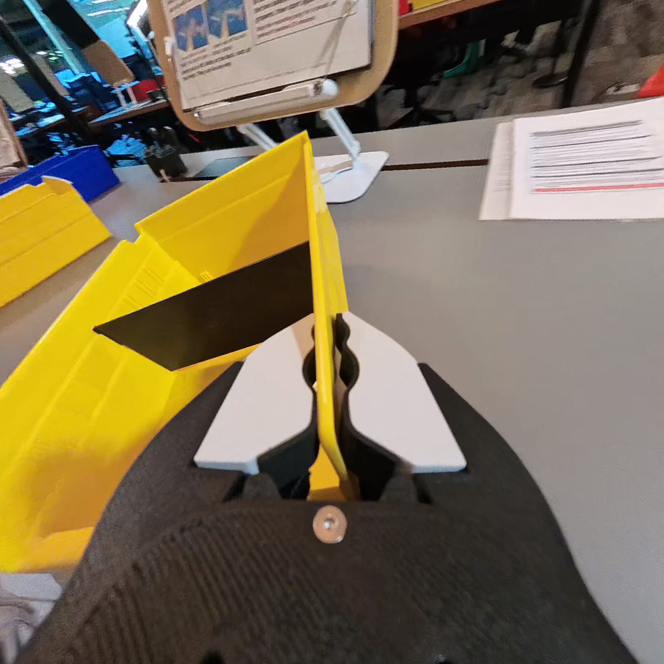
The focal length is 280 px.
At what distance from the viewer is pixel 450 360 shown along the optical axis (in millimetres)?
222

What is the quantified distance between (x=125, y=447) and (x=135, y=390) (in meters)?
0.046

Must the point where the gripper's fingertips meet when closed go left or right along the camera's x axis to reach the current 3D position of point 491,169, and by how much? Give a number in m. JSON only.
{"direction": "right", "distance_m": 0.219}

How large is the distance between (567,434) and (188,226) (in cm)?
38.0

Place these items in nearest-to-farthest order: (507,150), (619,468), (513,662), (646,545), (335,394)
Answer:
(513,662) < (335,394) < (646,545) < (619,468) < (507,150)

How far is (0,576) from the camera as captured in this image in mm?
204

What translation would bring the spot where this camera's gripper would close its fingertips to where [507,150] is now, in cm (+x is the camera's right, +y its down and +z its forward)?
(25.3, -25.5, 25.6)

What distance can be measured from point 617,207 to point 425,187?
20.8 cm

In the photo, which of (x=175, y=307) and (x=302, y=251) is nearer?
(x=302, y=251)

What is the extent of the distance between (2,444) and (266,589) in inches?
8.59

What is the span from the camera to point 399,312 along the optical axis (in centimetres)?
26.5

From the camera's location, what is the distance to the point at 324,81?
11.86 inches

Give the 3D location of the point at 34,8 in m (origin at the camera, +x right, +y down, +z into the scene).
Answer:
(-4.526, -4.921, 4.242)

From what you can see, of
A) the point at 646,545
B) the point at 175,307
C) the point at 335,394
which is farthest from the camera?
the point at 175,307

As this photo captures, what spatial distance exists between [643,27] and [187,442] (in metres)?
4.846

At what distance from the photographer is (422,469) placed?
0.211 feet

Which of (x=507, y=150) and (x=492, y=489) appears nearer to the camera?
(x=492, y=489)

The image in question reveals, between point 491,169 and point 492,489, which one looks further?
point 491,169

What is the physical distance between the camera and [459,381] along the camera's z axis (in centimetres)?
20.9

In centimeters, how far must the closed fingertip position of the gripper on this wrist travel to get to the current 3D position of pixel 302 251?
6.9

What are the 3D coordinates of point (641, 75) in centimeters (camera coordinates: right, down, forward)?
(223.8, -185.1, 201.3)

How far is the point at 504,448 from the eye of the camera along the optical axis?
69 mm

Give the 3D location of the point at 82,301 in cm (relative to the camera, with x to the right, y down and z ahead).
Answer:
(-20.4, -2.5, 22.7)

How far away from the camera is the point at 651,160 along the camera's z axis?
12.19 inches

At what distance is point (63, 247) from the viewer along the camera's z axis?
0.508m

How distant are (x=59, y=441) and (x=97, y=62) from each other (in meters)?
3.123

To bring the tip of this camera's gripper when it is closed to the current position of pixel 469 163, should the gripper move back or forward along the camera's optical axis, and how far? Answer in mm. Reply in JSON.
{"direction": "forward", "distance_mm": 260}
